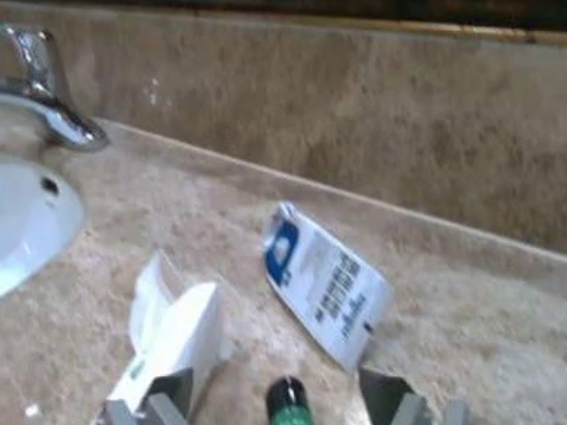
- So how far is point (535,378) from the spot @ (172,340)? (in centimetres)
= 22.0
- How far into the scene is point (357,273), counting from the camera? (in centimetres)
= 29.5
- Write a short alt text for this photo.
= A slightly blurry view from a gripper of a mottled brown bathroom counter with a few small items lying beside a sink.
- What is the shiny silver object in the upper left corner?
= A chrome faucet
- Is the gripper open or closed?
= The gripper is open, with its two fingers spread apart.
